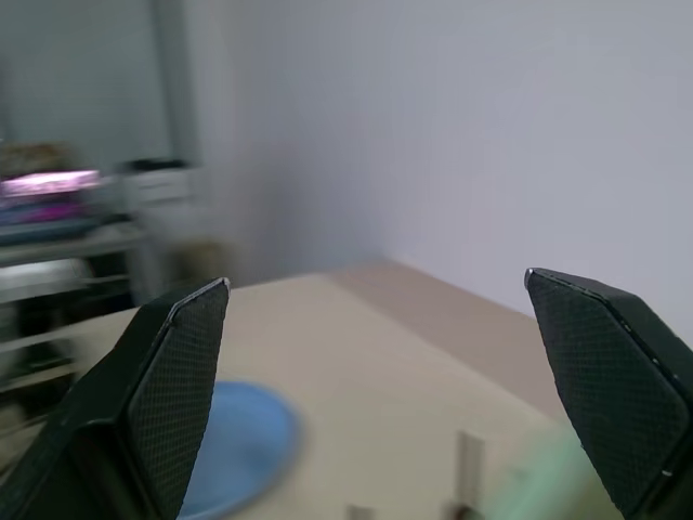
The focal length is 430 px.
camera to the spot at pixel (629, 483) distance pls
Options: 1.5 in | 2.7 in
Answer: 2.7 in
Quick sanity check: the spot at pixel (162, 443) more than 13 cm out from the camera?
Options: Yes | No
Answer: No
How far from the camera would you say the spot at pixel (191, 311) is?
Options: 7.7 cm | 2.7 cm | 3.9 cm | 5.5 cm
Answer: 7.7 cm
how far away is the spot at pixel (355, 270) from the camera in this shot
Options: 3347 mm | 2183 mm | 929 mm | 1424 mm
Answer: 929 mm
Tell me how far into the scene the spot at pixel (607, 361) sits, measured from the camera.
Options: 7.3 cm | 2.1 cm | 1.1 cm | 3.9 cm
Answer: 7.3 cm
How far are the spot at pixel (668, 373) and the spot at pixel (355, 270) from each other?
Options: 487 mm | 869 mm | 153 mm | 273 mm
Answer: 869 mm
